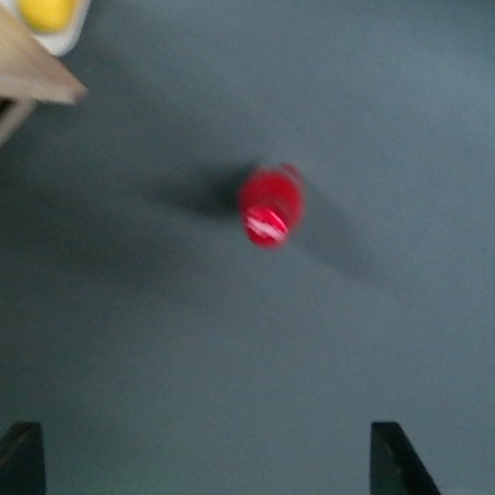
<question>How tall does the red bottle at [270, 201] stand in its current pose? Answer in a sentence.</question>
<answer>It's 19.0 cm tall.</answer>
